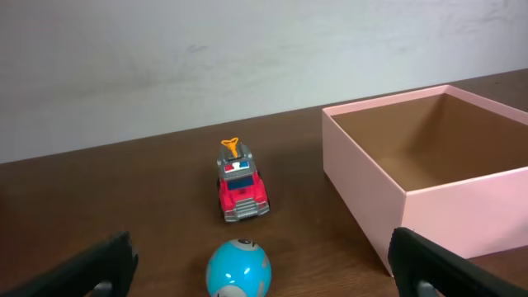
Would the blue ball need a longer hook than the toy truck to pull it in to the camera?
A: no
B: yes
A
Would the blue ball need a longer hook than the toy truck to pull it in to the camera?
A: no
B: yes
A
